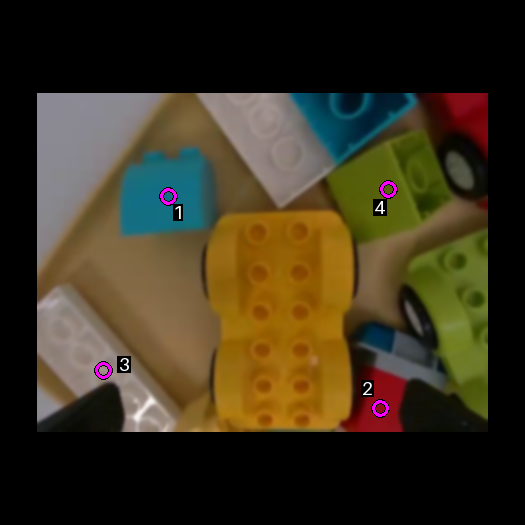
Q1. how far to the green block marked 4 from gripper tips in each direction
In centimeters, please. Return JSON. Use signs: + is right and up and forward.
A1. {"right_cm": 4.7, "up_cm": 5.0, "forward_cm": 5.4}

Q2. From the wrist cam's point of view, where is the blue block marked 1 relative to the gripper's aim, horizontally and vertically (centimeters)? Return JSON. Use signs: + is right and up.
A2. {"right_cm": -3.7, "up_cm": 4.5}

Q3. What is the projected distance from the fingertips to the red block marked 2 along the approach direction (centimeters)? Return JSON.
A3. {"value_cm": 3.2}

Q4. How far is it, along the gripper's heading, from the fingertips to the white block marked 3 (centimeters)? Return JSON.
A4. {"value_cm": 5.6}

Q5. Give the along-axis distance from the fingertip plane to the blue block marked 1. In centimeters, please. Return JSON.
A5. {"value_cm": 6.2}

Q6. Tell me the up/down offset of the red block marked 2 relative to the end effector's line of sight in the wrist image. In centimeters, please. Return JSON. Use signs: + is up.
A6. {"up_cm": -3.8}

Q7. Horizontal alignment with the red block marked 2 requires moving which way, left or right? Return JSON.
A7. {"value": "right"}

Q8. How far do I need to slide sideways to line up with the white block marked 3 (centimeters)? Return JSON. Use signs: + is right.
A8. {"right_cm": -7.9}

